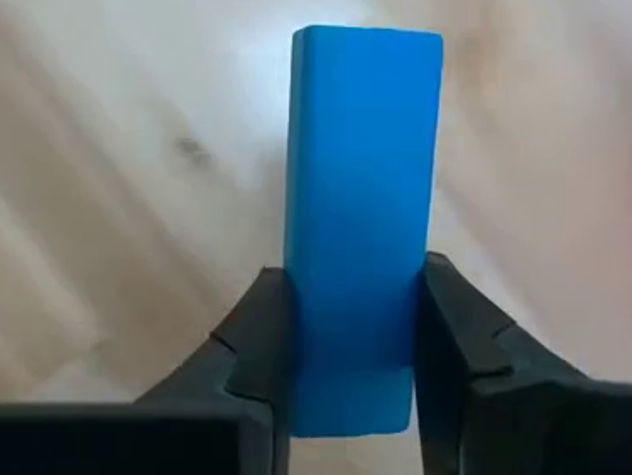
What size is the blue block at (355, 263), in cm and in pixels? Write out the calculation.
Actual size ~ 6.8 cm
Endpoints: (345, 435), (369, 28)
Apparent size = sqrt((369 - 345)**2 + (435 - 28)**2) = 408 px
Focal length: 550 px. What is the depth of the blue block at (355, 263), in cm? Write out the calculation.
Distance = focal length * actual size / apparent size = 550 * 6.8 / 408 = 9.2 cm
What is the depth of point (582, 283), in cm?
17.4
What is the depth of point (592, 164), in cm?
17.5
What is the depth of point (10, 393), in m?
0.172
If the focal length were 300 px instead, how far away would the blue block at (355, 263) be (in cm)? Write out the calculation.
Distance = focal length * actual size / apparent size = 300 * 6.8 / 408 = 5.0 cm
